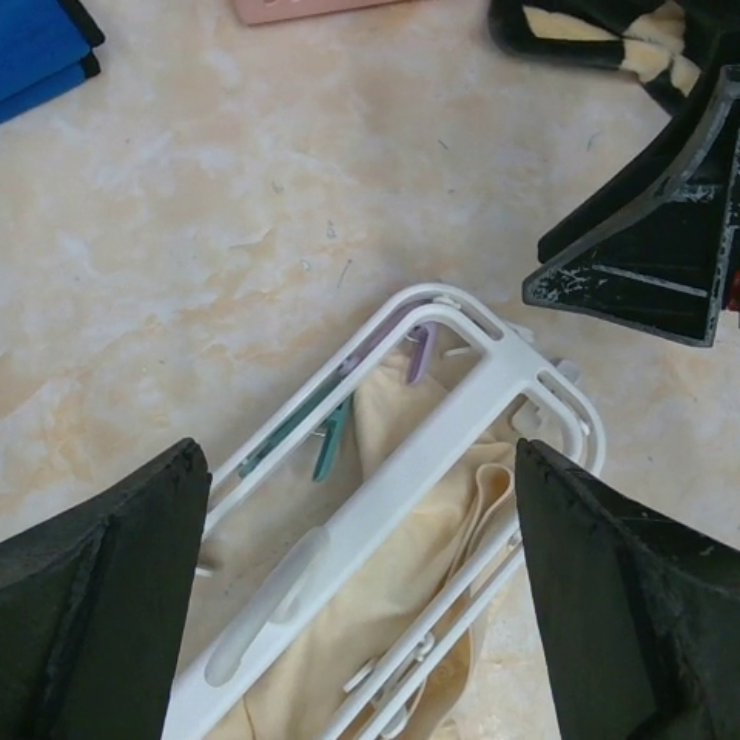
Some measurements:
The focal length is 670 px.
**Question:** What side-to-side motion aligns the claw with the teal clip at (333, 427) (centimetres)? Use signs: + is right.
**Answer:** -1.4

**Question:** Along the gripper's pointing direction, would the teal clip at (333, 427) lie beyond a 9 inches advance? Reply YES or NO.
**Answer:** NO

